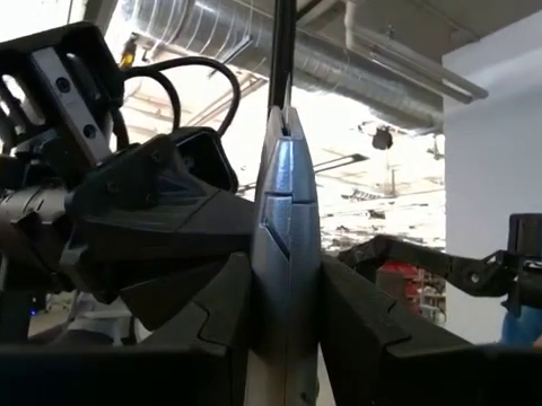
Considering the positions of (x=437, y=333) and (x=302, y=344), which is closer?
(x=437, y=333)

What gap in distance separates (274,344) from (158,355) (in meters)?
0.057

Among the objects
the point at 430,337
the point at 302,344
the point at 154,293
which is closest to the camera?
the point at 430,337

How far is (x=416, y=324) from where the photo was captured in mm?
66

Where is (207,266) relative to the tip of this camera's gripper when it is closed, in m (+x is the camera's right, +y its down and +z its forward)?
(-0.028, 0.005, 0.035)

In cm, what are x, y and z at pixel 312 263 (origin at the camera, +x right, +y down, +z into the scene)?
(1.0, 1.5, 9.0)

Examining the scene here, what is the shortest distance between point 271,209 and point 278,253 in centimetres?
1.1

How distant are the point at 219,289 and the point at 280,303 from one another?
0.055 feet

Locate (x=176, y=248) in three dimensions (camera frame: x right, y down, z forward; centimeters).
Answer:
(-3.9, 1.9, 14.6)

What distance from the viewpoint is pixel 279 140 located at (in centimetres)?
9.5

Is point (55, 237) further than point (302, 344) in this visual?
Yes

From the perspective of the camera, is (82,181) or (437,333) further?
(82,181)

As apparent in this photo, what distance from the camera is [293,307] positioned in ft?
0.285

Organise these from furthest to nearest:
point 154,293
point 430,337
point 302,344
point 154,293 → point 302,344 → point 430,337

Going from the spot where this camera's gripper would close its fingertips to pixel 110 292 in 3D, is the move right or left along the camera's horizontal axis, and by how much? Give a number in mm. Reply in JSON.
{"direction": "left", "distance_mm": 68}

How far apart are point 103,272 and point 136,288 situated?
0.018m

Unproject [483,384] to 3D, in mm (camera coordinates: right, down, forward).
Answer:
(23, 20, 41)

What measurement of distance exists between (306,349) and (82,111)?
0.146 metres

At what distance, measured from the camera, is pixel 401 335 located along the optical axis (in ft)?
0.202

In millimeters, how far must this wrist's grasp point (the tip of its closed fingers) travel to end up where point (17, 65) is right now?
156

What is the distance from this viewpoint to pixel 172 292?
0.141 m

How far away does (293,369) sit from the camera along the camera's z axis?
8.6 cm

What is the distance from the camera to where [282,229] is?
0.296 feet

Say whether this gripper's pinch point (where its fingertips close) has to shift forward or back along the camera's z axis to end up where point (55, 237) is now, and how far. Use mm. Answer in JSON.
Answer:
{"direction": "forward", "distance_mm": 44}

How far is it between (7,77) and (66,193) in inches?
2.65

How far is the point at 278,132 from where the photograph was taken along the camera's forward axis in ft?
0.320

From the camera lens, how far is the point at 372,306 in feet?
0.239
